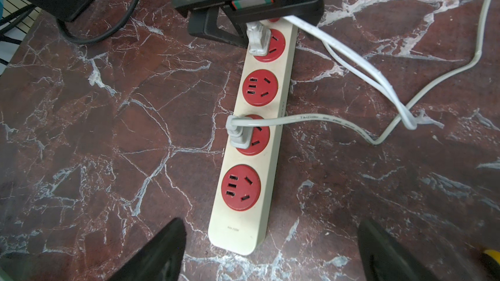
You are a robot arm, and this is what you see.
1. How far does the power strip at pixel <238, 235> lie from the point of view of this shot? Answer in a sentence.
The camera sees the power strip at pixel <238, 235> at a depth of 6.6 inches.
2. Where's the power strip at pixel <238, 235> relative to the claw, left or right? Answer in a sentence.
The power strip at pixel <238, 235> lies to the gripper's left.
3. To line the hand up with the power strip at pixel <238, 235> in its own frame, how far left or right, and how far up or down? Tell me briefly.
Go 1.1 inches left and 2.8 inches down.
